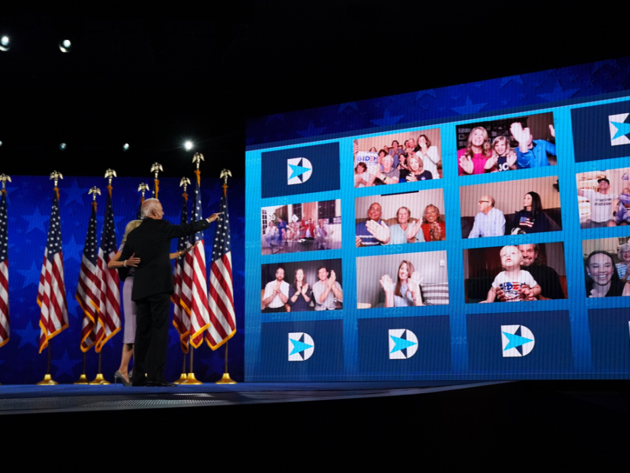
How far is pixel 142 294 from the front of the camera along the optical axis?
4154 mm

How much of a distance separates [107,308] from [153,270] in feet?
12.4

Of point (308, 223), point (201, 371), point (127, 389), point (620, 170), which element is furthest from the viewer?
point (201, 371)

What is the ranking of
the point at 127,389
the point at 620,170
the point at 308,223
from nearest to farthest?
the point at 127,389, the point at 620,170, the point at 308,223

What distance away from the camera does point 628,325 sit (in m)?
5.80

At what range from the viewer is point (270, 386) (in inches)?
217

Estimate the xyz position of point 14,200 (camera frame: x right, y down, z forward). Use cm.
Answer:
(-431, -51, 868)

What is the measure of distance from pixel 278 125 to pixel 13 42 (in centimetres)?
316

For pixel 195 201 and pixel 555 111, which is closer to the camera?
pixel 555 111

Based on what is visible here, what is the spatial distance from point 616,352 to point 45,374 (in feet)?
22.6

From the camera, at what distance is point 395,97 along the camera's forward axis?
7036 millimetres

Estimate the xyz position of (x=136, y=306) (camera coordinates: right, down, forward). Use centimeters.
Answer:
(-125, 49, 426)

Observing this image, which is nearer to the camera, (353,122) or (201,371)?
(353,122)

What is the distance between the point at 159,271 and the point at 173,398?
5.64 feet

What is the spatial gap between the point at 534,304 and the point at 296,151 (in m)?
3.26

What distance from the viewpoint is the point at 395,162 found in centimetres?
689

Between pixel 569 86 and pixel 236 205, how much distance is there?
4.81m

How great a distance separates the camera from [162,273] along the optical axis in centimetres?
420

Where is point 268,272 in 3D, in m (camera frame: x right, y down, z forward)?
(-0.56, 0.43, 7.31)

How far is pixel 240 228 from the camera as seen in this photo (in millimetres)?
8915

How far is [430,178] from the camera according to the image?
674cm

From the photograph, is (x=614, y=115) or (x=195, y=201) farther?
(x=195, y=201)

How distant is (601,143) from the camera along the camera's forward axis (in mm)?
6118
